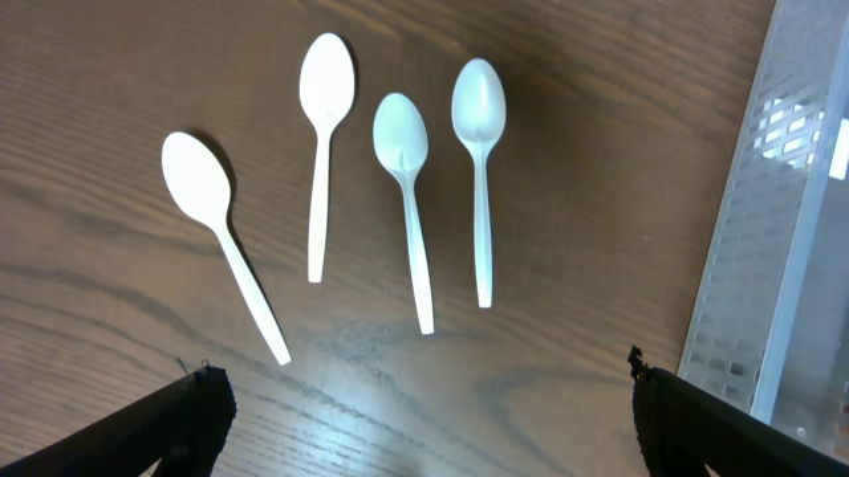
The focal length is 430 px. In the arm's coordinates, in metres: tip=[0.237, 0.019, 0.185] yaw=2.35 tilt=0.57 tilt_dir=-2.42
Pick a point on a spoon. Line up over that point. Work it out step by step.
Spoon: at (195, 178)
Where the gripper would land: (415, 323)
Gap right in the picture ≈ -0.148 m
Gap up in the picture ≈ 0.094 m
Picture right, in the arm's axes = (cos(yaw), sin(yaw)) = (cos(2.35), sin(2.35)) = (-0.703, 0.711)
Picture up, in the arm's axes = (-sin(yaw), cos(yaw)) = (-0.711, -0.703)
Move = gap right × picture right + gap up × picture up = -0.148 × (-0.703, 0.711) + 0.094 × (-0.711, -0.703) = (0.037, -0.171) m
Goal = tip + move = (0.237, 0.019) + (0.037, -0.171) = (0.274, -0.152) m
Length of the move = √(0.037² + (-0.171)²) = 0.175 m
Already lined up (within 0.02 m)? 0.175 ≥ 0.02, so no
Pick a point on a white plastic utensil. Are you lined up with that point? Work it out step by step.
White plastic utensil: at (399, 133)
Where the gripper would land: (415, 323)
Gap right in the picture ≈ -0.013 m
Gap up in the picture ≈ 0.129 m
Picture right, in the arm's axes = (cos(yaw), sin(yaw)) = (cos(2.35), sin(2.35)) = (-0.703, 0.711)
Picture up, in the arm's axes = (-sin(yaw), cos(yaw)) = (-0.711, -0.703)
Move = gap right × picture right + gap up × picture up = -0.013 × (-0.703, 0.711) + 0.129 × (-0.711, -0.703) = (-0.083, -0.100) m
Goal = tip + move = (0.237, 0.019) + (-0.083, -0.100) = (0.154, -0.081) m
Length of the move = √((-0.083)² + (-0.100)²) = 0.130 m
Lined up (within 0.02 m)? 0.130 ≥ 0.02, so no
